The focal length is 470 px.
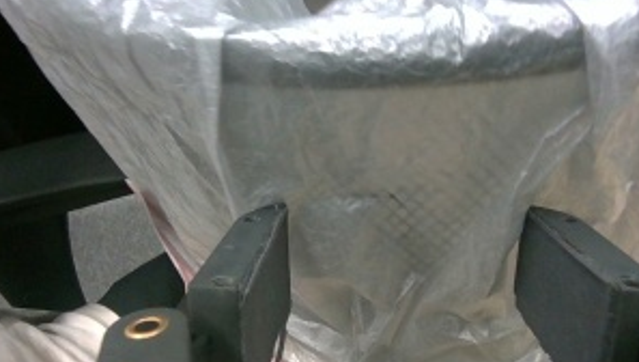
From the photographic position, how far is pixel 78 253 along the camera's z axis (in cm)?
132.3

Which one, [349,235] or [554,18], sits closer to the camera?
[554,18]

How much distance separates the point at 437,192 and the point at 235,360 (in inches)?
1.97

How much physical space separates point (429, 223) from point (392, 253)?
0.01m

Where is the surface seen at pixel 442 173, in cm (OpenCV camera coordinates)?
(2.4, -0.1, 9.1)

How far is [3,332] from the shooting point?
1.175 feet

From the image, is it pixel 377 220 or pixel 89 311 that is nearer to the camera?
pixel 377 220

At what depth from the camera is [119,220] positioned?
139.8 cm

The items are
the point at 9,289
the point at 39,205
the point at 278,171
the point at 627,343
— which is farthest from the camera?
the point at 9,289

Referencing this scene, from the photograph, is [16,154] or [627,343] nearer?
[627,343]

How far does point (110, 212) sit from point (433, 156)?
1484mm

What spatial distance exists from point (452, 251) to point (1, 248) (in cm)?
47.3

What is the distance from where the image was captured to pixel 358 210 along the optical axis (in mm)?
96

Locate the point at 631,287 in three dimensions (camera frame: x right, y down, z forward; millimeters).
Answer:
(45, 15, 62)

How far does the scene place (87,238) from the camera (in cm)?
136.1

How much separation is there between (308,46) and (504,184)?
47 millimetres

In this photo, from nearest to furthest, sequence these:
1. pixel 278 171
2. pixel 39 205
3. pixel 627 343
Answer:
1. pixel 627 343
2. pixel 278 171
3. pixel 39 205

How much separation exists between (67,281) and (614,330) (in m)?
0.54

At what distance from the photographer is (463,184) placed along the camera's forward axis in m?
0.09

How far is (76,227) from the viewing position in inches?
55.27

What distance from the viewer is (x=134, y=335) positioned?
65 millimetres

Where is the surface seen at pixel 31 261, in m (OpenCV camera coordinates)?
(-0.273, 0.078, 0.467)

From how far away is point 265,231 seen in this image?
3.36 inches
